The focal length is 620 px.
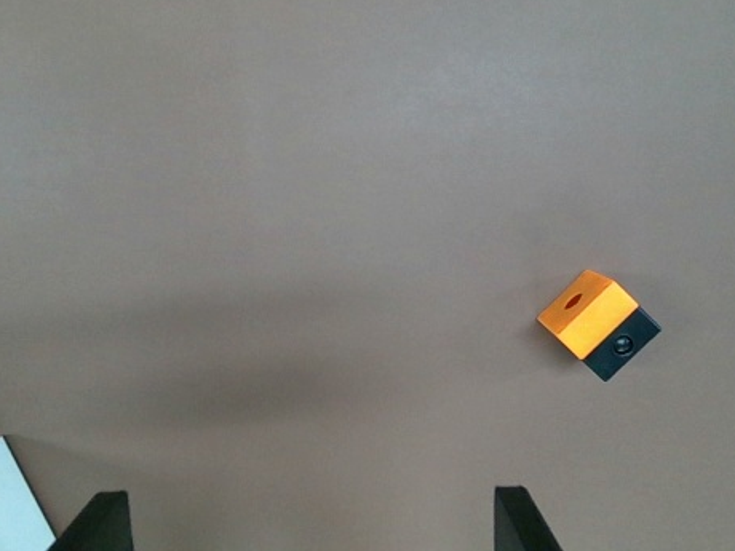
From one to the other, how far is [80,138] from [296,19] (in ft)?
0.807

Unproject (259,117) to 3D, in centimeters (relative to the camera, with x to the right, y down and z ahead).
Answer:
(-10.6, -15.6, 60.6)

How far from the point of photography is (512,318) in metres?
0.636

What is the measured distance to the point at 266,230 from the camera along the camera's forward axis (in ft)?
2.049

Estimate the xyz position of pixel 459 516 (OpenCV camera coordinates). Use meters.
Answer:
(0.100, 0.262, 0.673)

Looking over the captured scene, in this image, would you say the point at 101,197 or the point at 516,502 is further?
the point at 101,197

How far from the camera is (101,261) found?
2.073 feet

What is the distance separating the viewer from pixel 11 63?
60.0 cm

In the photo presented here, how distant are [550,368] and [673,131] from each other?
0.861 feet

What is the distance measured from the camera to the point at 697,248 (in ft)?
2.037

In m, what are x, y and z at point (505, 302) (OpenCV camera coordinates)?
(0.140, 0.028, 0.634)

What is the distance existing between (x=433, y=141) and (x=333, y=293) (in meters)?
0.182

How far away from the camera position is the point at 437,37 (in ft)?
1.939

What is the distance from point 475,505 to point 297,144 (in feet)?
1.398

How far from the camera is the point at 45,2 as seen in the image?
590 mm

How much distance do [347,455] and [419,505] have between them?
0.096m

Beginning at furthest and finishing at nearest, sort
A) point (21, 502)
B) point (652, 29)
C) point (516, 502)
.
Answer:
point (21, 502)
point (652, 29)
point (516, 502)

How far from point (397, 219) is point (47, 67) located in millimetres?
379

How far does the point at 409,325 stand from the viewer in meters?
0.639

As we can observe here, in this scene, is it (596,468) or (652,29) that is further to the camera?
(596,468)

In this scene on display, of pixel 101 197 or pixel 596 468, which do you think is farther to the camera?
pixel 596 468

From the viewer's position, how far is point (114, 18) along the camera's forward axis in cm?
59.2

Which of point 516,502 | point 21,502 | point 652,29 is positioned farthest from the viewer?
point 21,502
